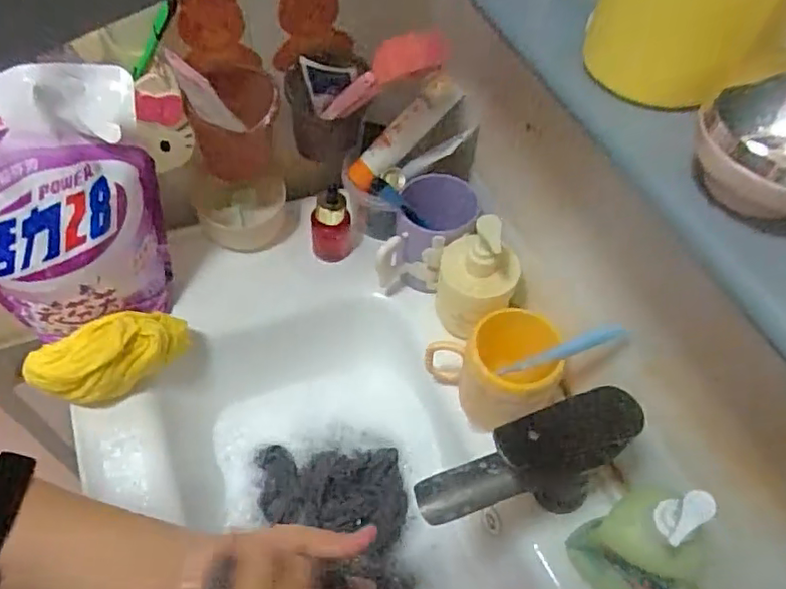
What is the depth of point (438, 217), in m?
0.620
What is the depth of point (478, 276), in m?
0.556
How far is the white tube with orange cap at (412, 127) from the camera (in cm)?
66.6
